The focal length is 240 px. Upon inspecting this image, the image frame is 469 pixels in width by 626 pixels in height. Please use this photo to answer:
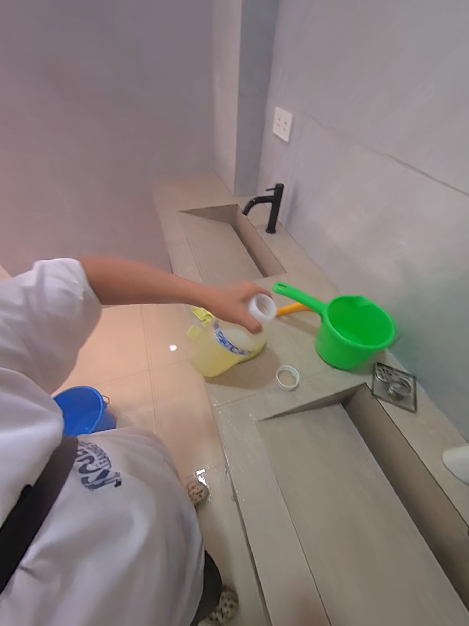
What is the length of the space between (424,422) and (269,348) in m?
0.34

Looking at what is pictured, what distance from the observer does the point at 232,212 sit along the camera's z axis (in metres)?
1.04

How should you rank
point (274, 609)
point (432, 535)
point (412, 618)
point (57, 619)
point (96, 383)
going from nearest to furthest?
point (57, 619) < point (274, 609) < point (412, 618) < point (432, 535) < point (96, 383)

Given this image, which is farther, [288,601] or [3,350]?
[288,601]

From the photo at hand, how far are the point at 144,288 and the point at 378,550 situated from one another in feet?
1.86

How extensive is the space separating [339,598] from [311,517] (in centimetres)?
8.7

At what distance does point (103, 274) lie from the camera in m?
0.34

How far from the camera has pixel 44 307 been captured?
0.840 feet

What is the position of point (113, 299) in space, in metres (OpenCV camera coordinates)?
(-0.188, -0.020, 0.367)

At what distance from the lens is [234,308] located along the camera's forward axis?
1.140 ft

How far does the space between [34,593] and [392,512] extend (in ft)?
1.81

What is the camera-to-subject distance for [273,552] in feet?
1.14

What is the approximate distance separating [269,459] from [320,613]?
0.597ft

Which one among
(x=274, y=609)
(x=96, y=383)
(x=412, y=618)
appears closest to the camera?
(x=274, y=609)

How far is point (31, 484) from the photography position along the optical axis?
0.605 feet

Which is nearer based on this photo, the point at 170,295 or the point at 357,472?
the point at 170,295

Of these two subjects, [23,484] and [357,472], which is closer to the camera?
[23,484]

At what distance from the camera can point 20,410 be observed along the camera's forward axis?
7.61 inches

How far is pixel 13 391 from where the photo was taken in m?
0.19

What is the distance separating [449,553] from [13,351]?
0.76 m

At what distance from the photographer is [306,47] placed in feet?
2.74

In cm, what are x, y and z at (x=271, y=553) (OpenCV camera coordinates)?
(5.4, 35.2, 34.6)

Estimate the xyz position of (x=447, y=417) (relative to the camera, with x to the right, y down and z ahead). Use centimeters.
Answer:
(43.6, 21.3, 48.3)
